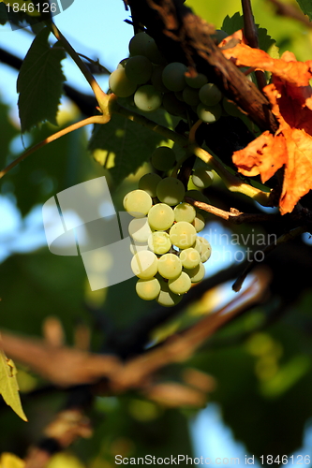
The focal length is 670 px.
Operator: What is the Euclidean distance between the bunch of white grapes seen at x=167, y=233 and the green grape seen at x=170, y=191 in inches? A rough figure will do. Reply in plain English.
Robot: The Euclidean distance from the bunch of white grapes seen at x=167, y=233 to the green grape seen at x=170, y=191 measures 1 inch.
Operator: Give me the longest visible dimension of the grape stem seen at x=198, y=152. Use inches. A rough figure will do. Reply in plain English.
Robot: The actual length of the grape stem seen at x=198, y=152 is close to 4 inches.
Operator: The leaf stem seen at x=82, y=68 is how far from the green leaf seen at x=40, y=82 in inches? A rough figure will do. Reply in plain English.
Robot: A string stretched from the green leaf seen at x=40, y=82 to the leaf stem seen at x=82, y=68 would measure 3 inches.
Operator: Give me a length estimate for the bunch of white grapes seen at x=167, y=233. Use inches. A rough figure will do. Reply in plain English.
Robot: Lengthwise, the bunch of white grapes seen at x=167, y=233 comes in at around 4 inches.
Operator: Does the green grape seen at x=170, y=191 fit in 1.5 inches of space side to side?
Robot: Yes
